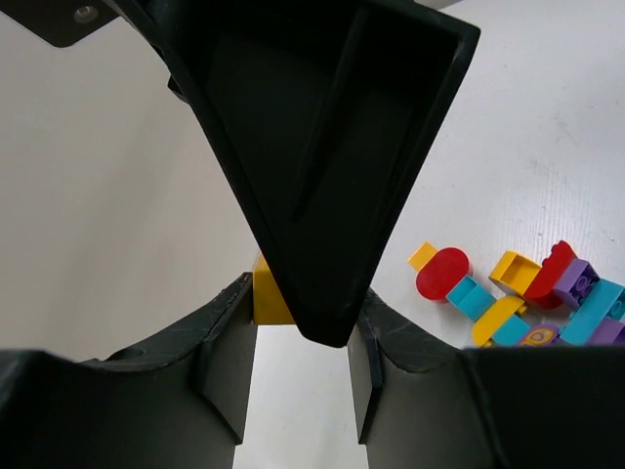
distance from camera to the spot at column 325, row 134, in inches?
Roughly 3 in.
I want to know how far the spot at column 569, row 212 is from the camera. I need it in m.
Roughly 0.40 m.
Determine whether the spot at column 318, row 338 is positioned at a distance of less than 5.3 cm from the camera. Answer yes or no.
No.
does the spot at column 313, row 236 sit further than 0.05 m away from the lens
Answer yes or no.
Yes.
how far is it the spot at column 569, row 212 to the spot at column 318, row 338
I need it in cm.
Roughly 41 cm.
